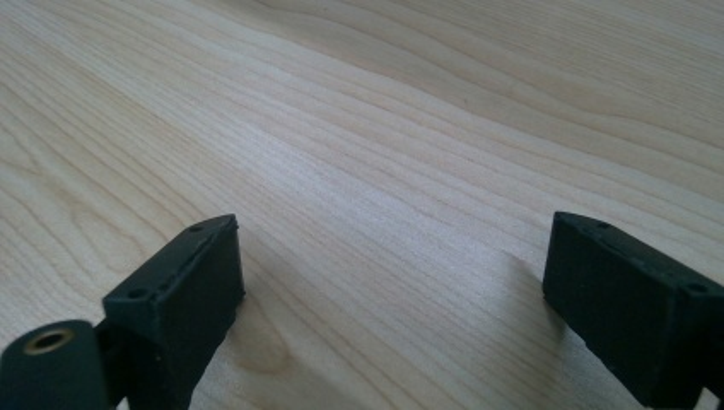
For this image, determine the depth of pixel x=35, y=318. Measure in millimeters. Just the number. 98
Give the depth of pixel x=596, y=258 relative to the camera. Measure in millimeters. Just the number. 72
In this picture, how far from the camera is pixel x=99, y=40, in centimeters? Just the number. 15
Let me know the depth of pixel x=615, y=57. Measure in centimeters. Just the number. 15
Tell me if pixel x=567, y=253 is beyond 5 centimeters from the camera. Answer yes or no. Yes.
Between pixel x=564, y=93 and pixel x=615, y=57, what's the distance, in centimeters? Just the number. 3
